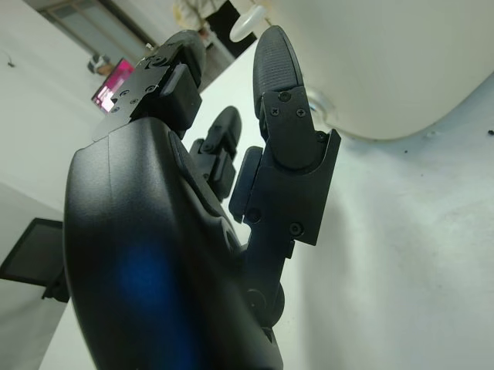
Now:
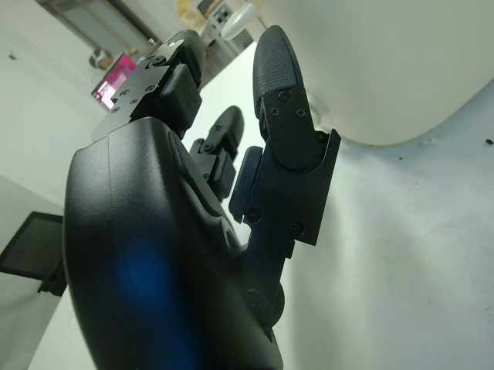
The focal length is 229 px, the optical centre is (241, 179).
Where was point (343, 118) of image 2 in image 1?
[347, 113]
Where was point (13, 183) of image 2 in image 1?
[14, 190]
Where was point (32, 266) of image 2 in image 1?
[36, 272]
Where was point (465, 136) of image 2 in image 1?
[468, 127]
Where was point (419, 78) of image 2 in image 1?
[422, 73]
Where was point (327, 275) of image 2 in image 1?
[338, 266]
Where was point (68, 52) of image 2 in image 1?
[66, 58]
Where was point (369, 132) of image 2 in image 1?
[374, 127]
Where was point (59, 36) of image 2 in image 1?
[57, 43]
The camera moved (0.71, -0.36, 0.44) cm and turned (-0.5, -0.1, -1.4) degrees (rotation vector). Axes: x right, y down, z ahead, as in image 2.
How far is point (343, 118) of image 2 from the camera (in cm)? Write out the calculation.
Match in image 1: (347, 113)
Lens distortion: small
Without the rotation = (347, 113) rotated by (0.5, 0.1, 1.4) degrees = (349, 113)
Disparity in x = 349 - 343 = 6 px, too small to triangulate
Depth by eye ~ 14.6 cm
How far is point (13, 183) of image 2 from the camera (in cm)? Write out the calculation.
Match in image 1: (14, 190)
Lens distortion: small
Without the rotation = (14, 190) rotated by (0.5, 0.1, 1.4) degrees = (15, 182)
Disparity in x = 15 - 13 = 2 px, too small to triangulate
Depth by eye ~ 140.6 cm
